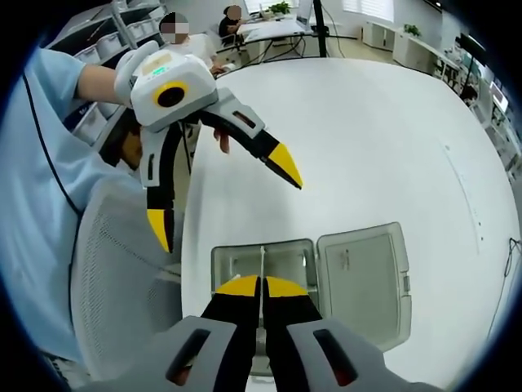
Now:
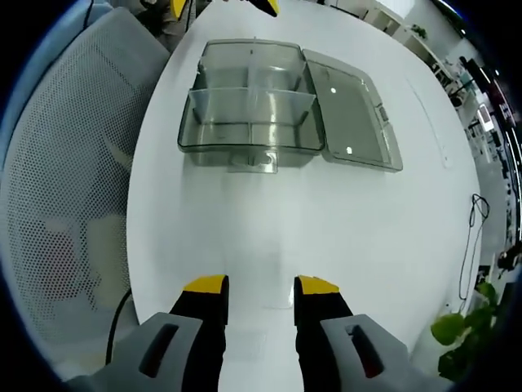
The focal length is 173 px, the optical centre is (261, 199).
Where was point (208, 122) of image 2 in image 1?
hidden
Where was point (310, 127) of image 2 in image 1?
hidden
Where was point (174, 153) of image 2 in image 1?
hidden
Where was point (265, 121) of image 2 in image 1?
hidden
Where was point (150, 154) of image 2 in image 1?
hidden
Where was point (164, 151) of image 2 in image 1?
hidden
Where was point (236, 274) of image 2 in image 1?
out of view
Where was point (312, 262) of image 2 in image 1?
out of view
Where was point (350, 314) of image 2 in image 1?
on the gripper
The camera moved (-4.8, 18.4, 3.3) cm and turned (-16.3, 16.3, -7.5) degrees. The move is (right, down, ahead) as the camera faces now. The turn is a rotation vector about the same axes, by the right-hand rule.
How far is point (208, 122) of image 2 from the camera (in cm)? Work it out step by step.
Same point in image 1: hidden, so can't triangulate
Estimated depth ≈ 16.7 cm
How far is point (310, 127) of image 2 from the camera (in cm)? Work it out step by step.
Same point in image 1: hidden, so can't triangulate
Estimated depth ≈ 14.8 cm
